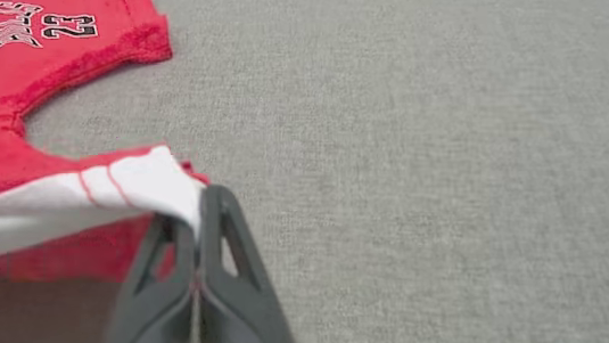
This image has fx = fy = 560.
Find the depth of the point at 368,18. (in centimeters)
The point at 368,18 sits about 32.6 centimeters away.
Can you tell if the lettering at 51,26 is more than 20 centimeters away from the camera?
Yep
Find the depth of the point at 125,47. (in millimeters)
281 millimeters, roughly.
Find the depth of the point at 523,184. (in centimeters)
It's about 22.4 centimeters away.
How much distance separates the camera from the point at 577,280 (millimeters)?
Roughly 194 millimeters from the viewpoint.
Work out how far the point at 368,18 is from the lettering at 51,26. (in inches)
About 7.0 inches, straight-line.
